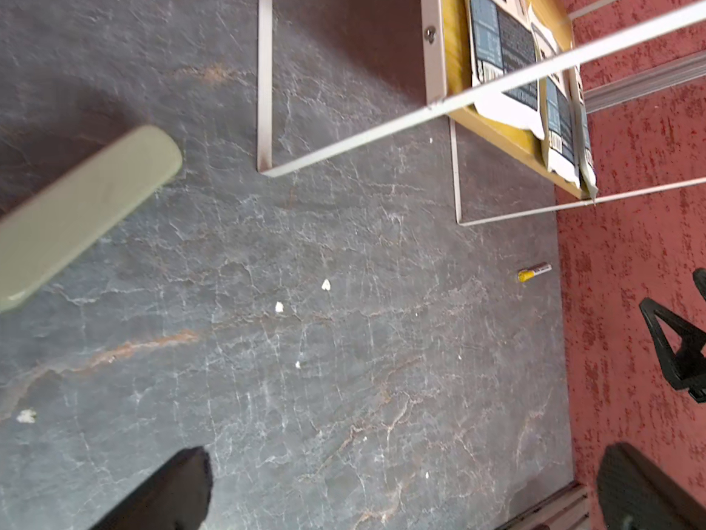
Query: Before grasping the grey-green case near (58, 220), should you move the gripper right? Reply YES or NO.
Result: NO
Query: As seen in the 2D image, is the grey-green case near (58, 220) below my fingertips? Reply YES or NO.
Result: NO
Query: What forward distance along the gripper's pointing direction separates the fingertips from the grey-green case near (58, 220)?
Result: 9.8 centimeters
